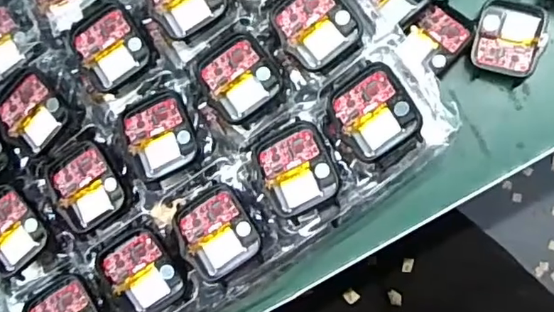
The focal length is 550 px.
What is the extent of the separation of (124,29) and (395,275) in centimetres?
42.2

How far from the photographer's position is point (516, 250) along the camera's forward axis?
38.26 inches

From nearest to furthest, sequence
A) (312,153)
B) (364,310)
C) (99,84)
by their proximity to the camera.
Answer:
(312,153), (99,84), (364,310)

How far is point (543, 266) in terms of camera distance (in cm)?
95.9

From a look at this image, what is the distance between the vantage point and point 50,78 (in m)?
0.30

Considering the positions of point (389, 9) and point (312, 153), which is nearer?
point (312, 153)

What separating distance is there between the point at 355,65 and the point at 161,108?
0.10m

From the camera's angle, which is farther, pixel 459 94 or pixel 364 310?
pixel 364 310

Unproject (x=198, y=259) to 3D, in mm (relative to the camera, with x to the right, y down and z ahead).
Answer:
(-40, 52, 277)

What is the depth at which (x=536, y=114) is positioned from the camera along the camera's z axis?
313mm

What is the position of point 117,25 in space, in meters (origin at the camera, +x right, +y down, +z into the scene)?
(-0.086, -0.071, 0.302)

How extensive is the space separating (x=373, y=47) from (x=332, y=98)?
0.114 feet

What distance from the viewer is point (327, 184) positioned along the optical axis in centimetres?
26.8

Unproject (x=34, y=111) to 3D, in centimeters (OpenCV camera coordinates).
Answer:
(-13.1, -2.4, 30.2)

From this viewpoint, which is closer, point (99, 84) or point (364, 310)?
point (99, 84)

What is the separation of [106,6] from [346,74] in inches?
5.36

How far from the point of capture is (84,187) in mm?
298

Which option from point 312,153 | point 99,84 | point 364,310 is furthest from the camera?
point 364,310

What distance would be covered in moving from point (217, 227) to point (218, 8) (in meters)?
0.12

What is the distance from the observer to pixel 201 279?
275 millimetres

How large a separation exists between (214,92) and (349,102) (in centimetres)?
7.1

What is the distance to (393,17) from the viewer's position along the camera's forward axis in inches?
12.54

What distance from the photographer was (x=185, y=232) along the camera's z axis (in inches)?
11.01
